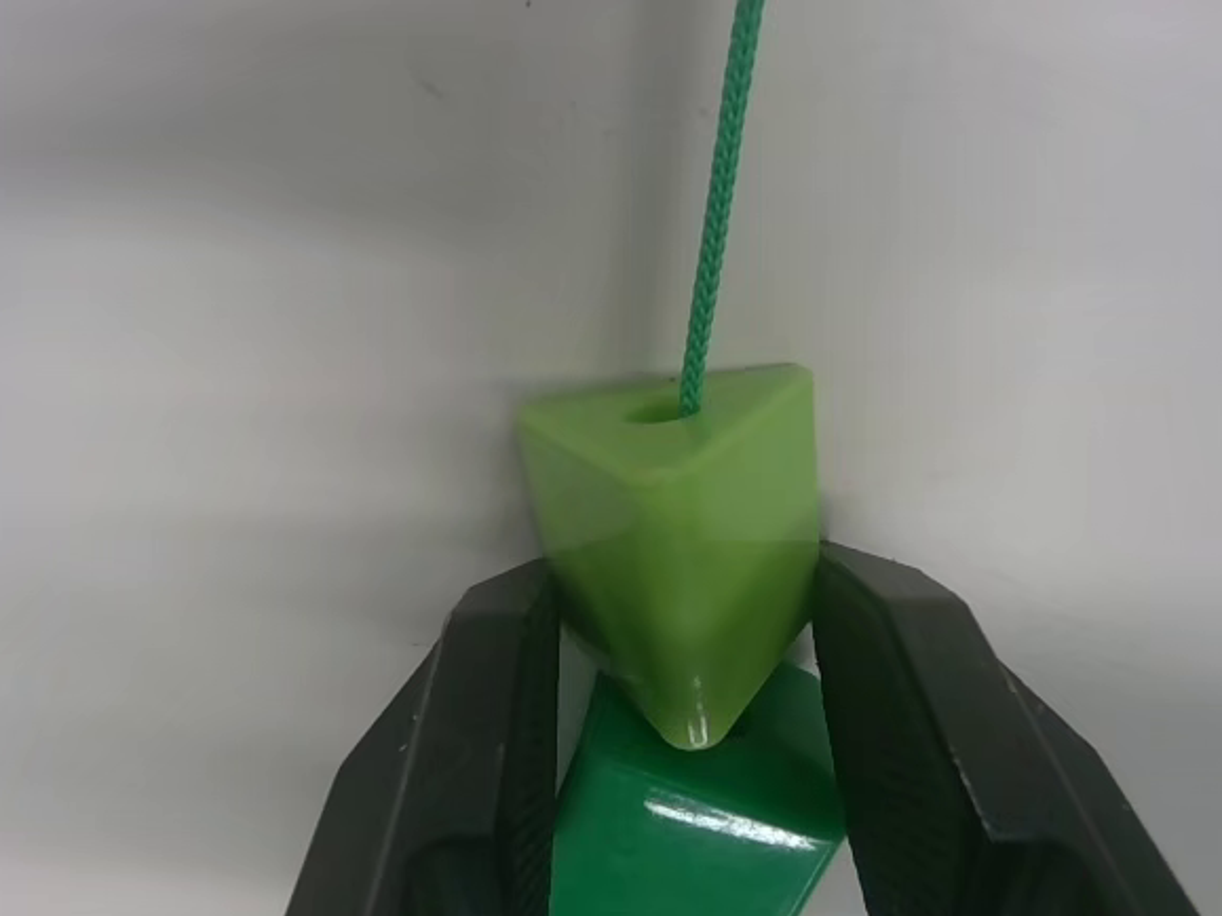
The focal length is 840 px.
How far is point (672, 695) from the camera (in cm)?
8.1
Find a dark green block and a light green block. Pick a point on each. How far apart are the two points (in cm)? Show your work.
Dark green block: pixel (695, 866), depth ~ 9.0 cm
Light green block: pixel (674, 528), depth ~ 7.3 cm
Offset across the image ~ 3.8 cm
Depth offset = 9.0 - 7.3 = 1.7 cm
Straight-line distance = sqrt(offset across the image**2 + depth offset**2) = sqrt(3.8**2 + 1.7**2) = 4.2 cm
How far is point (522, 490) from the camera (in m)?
0.098
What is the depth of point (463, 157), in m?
0.084
